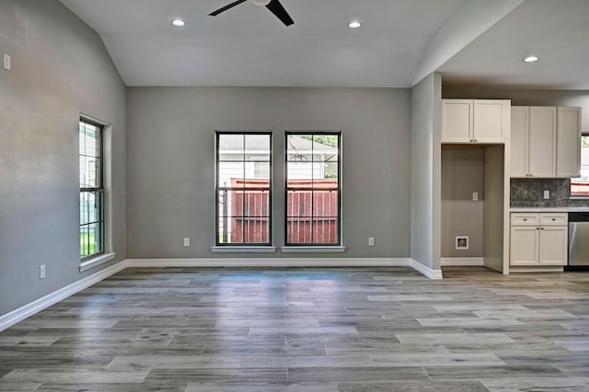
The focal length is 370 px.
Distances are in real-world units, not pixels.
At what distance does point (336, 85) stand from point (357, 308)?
3361 millimetres

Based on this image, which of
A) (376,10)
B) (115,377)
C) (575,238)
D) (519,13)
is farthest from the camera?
(575,238)

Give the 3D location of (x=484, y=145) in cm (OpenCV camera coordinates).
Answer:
(270, -72, 522)

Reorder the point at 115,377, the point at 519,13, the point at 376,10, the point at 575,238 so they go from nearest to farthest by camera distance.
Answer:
1. the point at 115,377
2. the point at 519,13
3. the point at 376,10
4. the point at 575,238

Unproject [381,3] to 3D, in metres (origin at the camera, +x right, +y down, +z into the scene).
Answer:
(0.90, -2.00, 3.82)

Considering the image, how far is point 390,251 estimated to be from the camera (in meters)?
5.65

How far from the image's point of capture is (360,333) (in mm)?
2970

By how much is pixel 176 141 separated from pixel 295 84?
6.55 ft

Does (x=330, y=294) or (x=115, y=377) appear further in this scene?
(x=330, y=294)

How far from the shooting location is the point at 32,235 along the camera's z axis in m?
3.40

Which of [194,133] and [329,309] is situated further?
[194,133]

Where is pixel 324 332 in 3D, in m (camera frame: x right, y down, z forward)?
(0.24, 1.10, 2.99)

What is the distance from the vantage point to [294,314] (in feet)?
11.2

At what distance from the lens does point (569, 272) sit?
5.20m

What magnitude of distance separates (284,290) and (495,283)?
2617 mm

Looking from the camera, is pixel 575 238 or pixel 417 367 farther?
pixel 575 238

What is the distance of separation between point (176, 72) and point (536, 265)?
5.73 m

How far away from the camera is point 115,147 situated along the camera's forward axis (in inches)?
201

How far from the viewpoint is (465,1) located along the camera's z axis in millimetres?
3712

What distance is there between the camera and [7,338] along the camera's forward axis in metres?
2.84

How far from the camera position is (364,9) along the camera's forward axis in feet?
13.0

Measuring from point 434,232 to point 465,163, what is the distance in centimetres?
146

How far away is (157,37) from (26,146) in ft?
7.12
